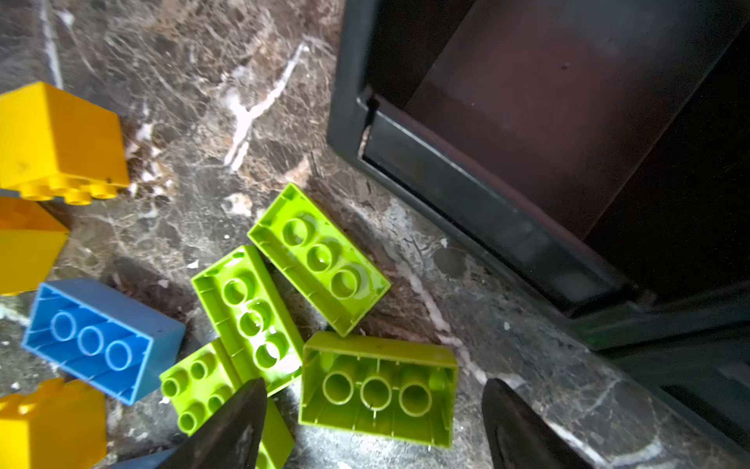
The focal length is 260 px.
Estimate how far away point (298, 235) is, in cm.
12.5
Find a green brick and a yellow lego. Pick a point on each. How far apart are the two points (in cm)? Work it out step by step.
Green brick: pixel (295, 235), depth ≈ 12.5 cm
Yellow lego: pixel (61, 137), depth ≈ 11.7 cm
Difference in the image plane ≈ 11.0 cm
Depth difference = 12.5 - 11.7 = 0.8 cm
Total distance = √(difference in the image plane² + depth difference²) = √(11.0² + 0.8²) = 11.0 cm
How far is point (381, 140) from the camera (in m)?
0.090
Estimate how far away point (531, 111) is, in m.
0.117
